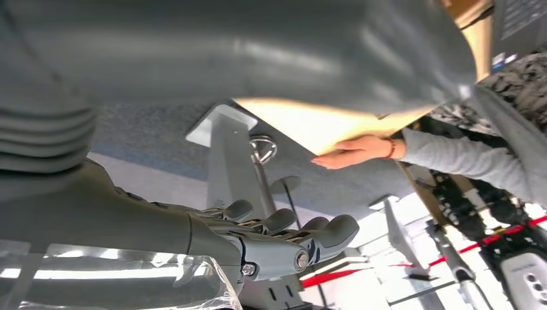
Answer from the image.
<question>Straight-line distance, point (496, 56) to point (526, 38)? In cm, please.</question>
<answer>4.5 centimeters.</answer>
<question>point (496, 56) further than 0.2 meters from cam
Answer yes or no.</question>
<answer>Yes.</answer>
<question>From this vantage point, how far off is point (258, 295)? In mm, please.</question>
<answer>1046 millimeters.</answer>
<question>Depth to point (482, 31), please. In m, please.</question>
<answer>0.435 meters.</answer>
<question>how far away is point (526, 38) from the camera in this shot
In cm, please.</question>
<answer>47.4 centimeters.</answer>
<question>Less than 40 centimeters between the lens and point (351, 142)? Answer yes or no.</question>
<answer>No.</answer>
